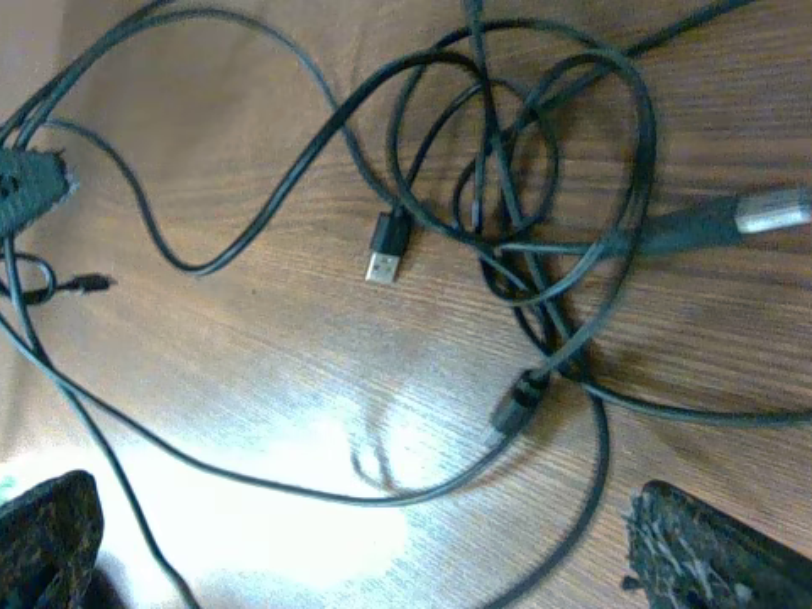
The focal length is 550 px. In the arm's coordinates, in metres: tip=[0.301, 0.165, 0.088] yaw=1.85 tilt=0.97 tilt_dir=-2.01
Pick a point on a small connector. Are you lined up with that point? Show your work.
Small connector: at (389, 239)
Spot straight below the gripper: (621, 456)
Gap right in the picture ≈ -0.091 m
Gap up in the picture ≈ 0.081 m
Picture right, in the arm's axes = (cos(yaw), sin(yaw)) = (cos(1.85), sin(1.85)) = (-0.276, 0.961)
Picture up, in the arm's axes = (-sin(yaw), cos(yaw)) = (-0.961, -0.276)
Move = gap right · picture right + gap up · picture up = -0.091 · (-0.276, 0.961) + 0.081 · (-0.961, -0.276) = (-0.053, -0.110) m
Goal = tip + move = (0.301, 0.165) + (-0.053, -0.110) = (0.248, 0.055) m
Length of the move = √((-0.053)² + (-0.110)²) = 0.122 m
Lined up (within 0.02 m)? 0.122 ≥ 0.02, so no
